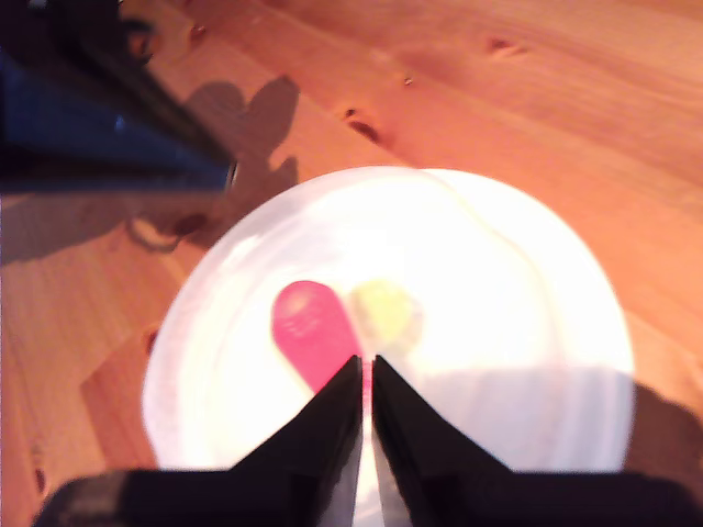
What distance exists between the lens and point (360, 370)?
0.392ft

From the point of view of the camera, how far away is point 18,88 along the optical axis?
0.143m

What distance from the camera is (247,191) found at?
33.1cm

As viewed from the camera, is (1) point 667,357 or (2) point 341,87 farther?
(2) point 341,87

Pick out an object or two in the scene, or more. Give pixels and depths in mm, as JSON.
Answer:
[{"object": "dome", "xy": [494, 331], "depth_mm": 200}]

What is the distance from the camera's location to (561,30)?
281 millimetres

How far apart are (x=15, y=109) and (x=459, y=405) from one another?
17.9cm

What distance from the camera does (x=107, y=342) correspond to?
12.63 inches

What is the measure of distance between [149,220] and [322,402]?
0.303 meters

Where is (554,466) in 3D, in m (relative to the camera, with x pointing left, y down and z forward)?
(-0.067, 0.070, 0.172)

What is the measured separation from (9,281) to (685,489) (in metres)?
0.461

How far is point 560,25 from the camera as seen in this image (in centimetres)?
28.3

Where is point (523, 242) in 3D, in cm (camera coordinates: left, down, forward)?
(-7.0, -0.9, 21.1)

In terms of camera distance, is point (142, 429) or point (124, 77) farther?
point (142, 429)

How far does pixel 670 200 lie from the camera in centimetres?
21.3

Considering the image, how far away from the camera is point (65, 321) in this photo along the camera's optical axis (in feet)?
1.143

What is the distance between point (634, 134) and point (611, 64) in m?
0.048

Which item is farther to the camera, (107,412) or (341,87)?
(341,87)
